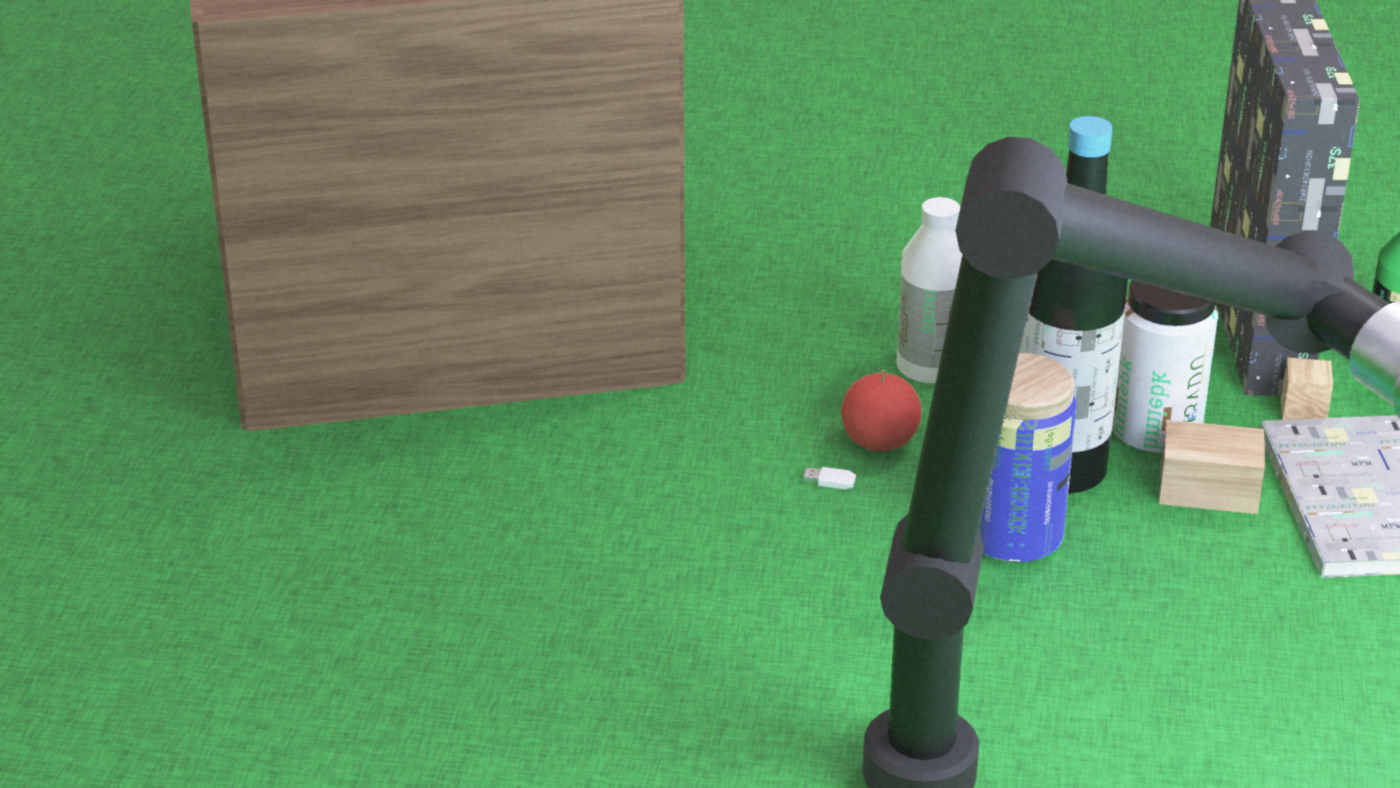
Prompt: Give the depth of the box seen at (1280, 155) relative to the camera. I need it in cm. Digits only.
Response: 197

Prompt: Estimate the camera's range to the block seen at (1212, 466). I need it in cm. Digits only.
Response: 195

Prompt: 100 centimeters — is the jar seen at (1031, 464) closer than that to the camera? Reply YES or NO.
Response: NO.

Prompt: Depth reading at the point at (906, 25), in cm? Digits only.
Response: 267

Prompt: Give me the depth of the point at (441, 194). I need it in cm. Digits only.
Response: 197

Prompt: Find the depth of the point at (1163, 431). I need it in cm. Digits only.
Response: 201

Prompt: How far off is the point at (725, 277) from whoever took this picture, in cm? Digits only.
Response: 225

